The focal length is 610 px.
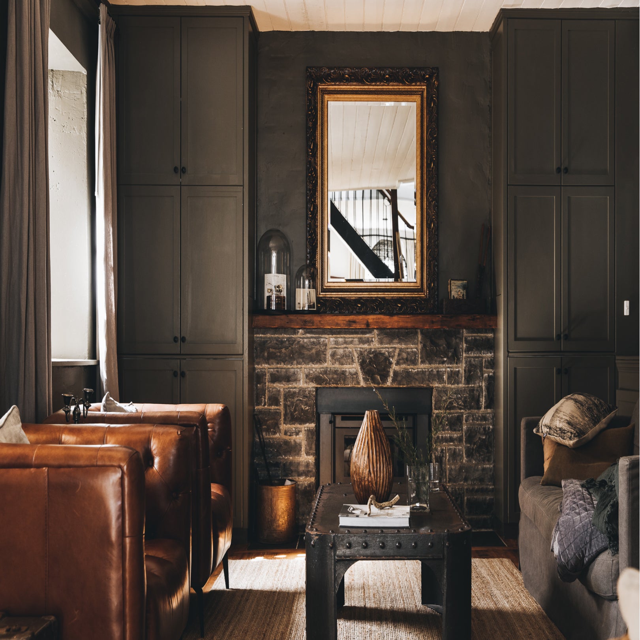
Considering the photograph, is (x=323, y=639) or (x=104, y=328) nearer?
(x=323, y=639)

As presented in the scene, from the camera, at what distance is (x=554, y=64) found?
12.1ft

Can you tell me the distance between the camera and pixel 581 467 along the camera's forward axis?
258 centimetres

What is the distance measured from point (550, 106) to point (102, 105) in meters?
2.61

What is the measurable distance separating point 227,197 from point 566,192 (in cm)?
204

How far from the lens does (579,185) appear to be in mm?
3688

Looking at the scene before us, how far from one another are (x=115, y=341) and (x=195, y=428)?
1.45 m

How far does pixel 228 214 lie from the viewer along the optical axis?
12.0ft

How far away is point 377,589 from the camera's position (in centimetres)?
280

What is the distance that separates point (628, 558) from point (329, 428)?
2282 millimetres

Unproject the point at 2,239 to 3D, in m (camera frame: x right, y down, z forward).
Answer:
(-1.21, -0.31, 2.33)

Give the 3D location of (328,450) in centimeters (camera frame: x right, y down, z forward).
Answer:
(6, 83, 390)

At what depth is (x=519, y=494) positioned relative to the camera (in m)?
2.86

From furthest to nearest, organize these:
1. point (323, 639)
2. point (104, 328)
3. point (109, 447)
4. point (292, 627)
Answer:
1. point (104, 328)
2. point (292, 627)
3. point (323, 639)
4. point (109, 447)

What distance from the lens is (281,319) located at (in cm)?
373

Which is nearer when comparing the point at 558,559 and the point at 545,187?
the point at 558,559

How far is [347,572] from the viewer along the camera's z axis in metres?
3.02

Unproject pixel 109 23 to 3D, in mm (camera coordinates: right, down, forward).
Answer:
(-1205, -1695, 3504)

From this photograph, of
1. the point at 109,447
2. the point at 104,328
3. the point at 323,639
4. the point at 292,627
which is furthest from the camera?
the point at 104,328

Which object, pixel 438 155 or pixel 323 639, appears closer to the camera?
pixel 323 639

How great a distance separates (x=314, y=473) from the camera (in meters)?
3.81

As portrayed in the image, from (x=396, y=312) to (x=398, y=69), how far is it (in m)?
1.55

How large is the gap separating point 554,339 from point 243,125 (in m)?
2.26
